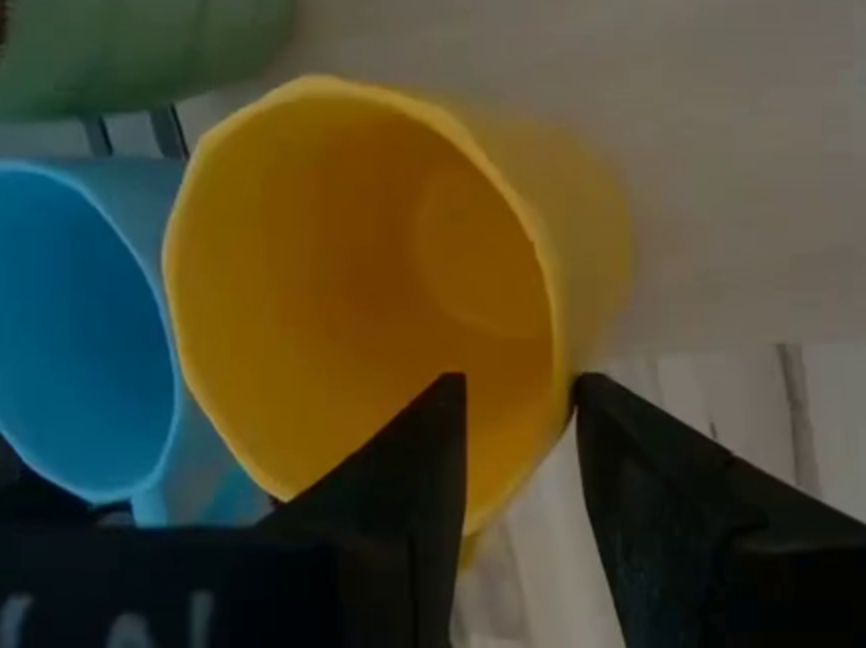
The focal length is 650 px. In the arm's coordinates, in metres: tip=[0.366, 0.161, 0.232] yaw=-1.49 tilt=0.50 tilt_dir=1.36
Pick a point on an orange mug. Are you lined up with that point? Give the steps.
Orange mug: pixel (371, 271)
Going straight down, the gripper lands at: (646, 309)
Offset right in the picture ~ -0.059 m
Offset up in the picture ~ 0.013 m
Picture right, in the arm's axes = (cos(yaw), sin(yaw)) = (cos(-1.49), sin(-1.49)) = (0.081, -0.997)
Picture up, in the arm's axes = (-sin(yaw), cos(yaw)) = (0.997, 0.081)
Move = offset right * picture right + offset up * picture up = -0.059 * (0.081, -0.997) + 0.013 * (0.997, 0.081) = (0.008, 0.060) m
Target = tip + move = (0.366, 0.161) + (0.008, 0.060) = (0.374, 0.221) m
Distance to move = sqrt(0.008**2 + 0.060**2) = 0.061 m
Lined up (within 0.02 m)? 0.061 >= 0.02, so no
